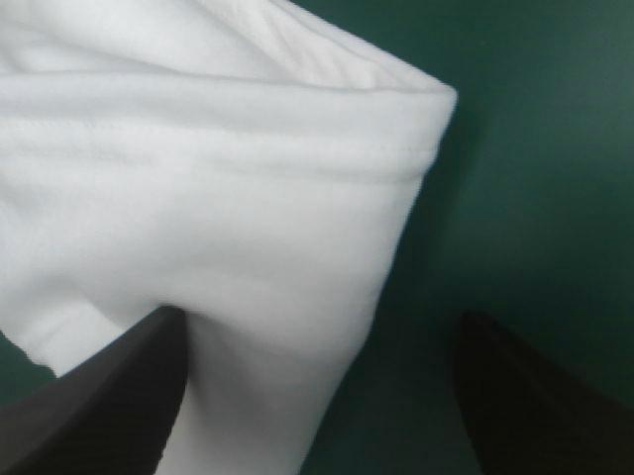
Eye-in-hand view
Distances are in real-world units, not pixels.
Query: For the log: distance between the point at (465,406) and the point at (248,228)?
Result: Estimated: 6.5 centimeters.
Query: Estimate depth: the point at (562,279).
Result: 10.9 centimeters, roughly.
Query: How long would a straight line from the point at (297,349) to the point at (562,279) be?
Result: Roughly 6.2 centimeters in a straight line.
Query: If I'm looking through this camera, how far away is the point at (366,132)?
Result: Somewhere near 10.7 centimeters.
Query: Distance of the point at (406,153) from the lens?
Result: Somewhere near 10.6 centimeters.
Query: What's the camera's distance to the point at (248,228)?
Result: Roughly 11.5 centimeters from the viewpoint.
